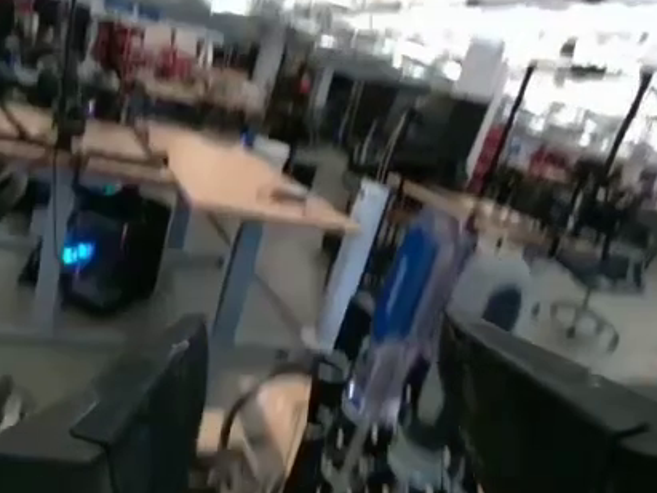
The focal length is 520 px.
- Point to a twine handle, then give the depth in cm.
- This image doesn't seem to have a twine handle in it.
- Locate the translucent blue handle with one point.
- (416, 311)
